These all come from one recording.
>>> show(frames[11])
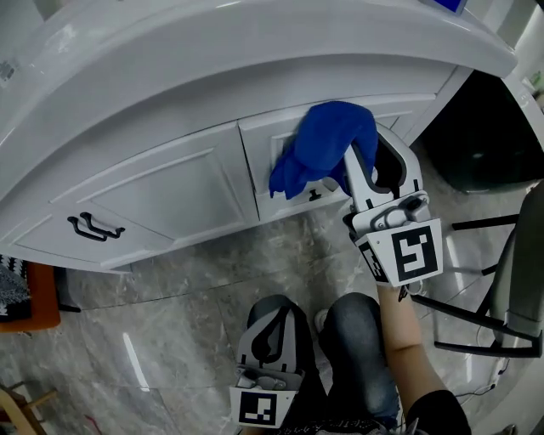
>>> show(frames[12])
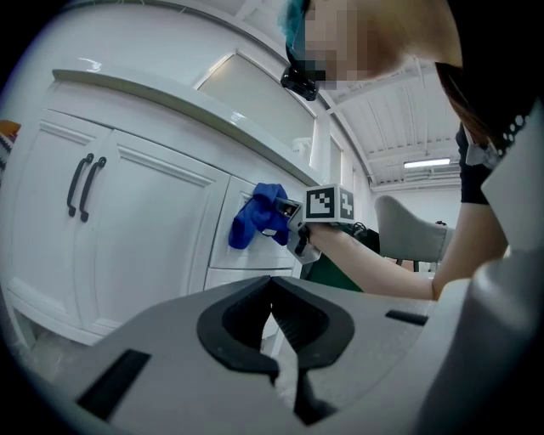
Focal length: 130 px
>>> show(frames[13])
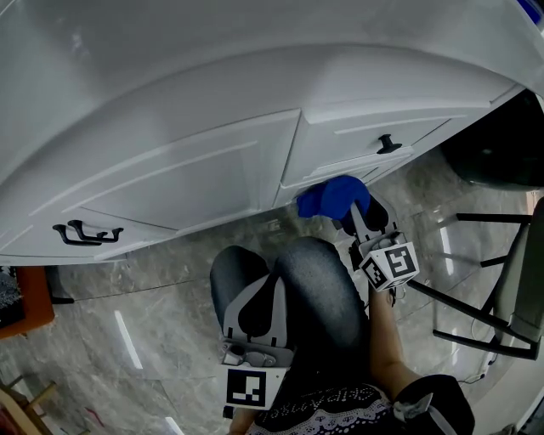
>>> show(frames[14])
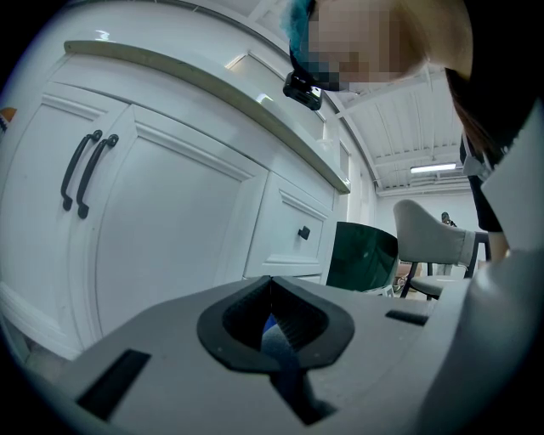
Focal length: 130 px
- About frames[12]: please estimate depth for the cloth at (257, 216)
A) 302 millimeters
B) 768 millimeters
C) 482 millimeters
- A
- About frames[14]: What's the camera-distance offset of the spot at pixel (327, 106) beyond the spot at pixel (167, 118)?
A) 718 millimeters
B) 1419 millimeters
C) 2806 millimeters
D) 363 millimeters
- B
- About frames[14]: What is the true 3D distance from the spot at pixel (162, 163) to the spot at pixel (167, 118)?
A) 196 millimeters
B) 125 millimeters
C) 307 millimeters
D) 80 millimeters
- D
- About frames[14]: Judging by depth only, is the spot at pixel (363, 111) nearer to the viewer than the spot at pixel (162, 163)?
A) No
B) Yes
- A
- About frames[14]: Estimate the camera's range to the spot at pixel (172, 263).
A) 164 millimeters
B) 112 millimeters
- A
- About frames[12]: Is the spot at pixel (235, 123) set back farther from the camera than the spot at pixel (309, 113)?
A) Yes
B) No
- B
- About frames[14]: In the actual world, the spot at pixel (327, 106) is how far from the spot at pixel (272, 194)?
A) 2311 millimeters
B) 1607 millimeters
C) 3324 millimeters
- A
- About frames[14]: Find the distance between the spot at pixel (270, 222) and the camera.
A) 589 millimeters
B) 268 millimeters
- B
